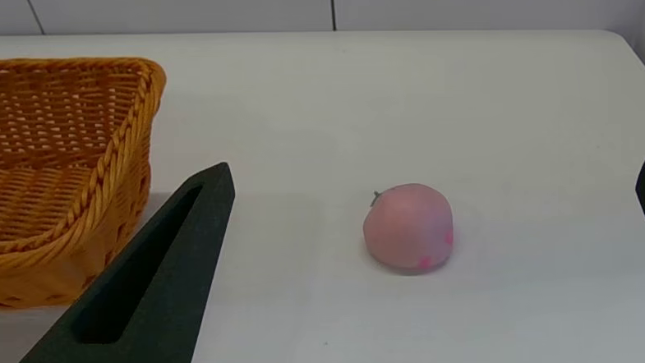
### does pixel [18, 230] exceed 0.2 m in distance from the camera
yes

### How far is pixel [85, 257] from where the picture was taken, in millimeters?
306 mm

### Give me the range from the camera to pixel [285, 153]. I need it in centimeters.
49.0 cm

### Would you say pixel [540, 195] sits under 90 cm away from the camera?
yes

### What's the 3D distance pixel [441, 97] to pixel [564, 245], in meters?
0.231 m

